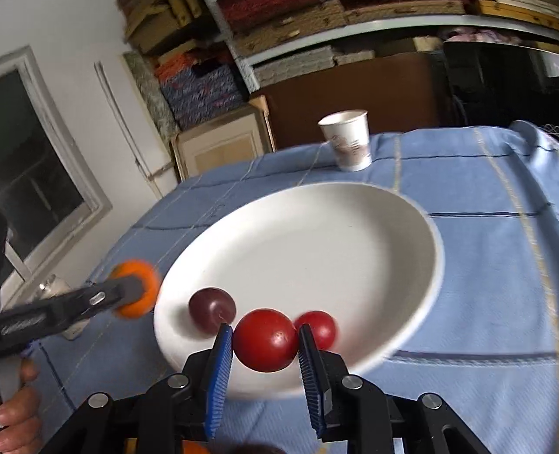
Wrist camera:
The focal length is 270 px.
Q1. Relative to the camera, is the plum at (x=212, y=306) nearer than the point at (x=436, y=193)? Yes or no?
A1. Yes.

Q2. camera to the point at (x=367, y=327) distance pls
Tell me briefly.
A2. The point at (x=367, y=327) sits 17.1 centimetres from the camera.

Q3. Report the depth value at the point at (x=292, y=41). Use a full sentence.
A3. The distance between the lens and the point at (x=292, y=41) is 102.6 centimetres.

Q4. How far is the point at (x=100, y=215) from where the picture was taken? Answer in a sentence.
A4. The camera's distance to the point at (x=100, y=215) comes out to 119.8 centimetres.

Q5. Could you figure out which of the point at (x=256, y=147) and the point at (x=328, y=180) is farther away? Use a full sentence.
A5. Between the point at (x=328, y=180) and the point at (x=256, y=147), the one that lies farther from the camera is the point at (x=256, y=147).

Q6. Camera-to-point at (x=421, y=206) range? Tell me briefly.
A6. The point at (x=421, y=206) sits 27.6 centimetres from the camera.

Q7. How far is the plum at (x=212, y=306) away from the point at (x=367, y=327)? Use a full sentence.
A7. The real-world distance between the plum at (x=212, y=306) and the point at (x=367, y=327) is approximately 11.7 centimetres.

